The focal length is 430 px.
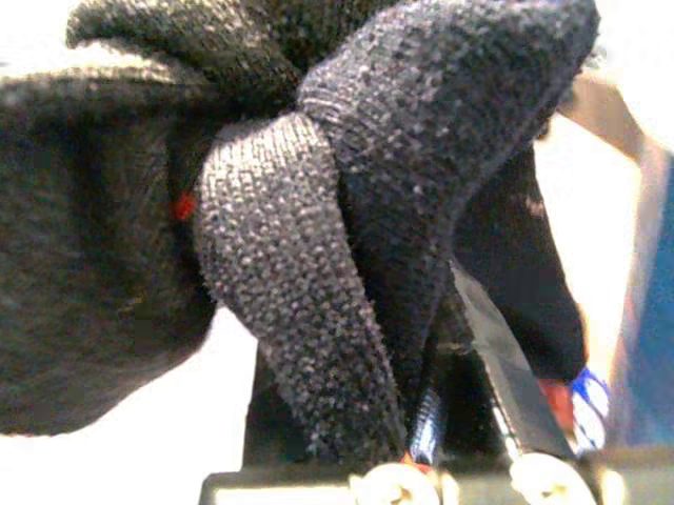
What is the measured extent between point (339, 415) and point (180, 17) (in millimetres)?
54

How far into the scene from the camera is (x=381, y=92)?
50mm

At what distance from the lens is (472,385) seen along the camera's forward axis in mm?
58

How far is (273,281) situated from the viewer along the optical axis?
0.051 meters

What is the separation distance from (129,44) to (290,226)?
32mm

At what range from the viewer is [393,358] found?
6.1 centimetres

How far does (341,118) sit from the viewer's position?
0.051 meters

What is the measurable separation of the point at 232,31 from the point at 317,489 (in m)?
0.058

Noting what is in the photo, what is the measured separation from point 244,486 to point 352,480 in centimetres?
1.3

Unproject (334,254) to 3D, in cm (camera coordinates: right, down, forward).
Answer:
(0.0, 0.1, 5.1)

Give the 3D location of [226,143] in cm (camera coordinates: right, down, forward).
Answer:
(-1.4, -1.3, 5.4)

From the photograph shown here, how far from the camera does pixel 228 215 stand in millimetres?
52

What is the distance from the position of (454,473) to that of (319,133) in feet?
0.157

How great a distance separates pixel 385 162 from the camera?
50mm

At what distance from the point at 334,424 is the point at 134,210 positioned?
0.126 feet

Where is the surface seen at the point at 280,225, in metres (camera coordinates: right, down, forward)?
(-0.007, -0.003, 0.051)

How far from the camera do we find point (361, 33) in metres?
0.053

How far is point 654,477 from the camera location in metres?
0.056
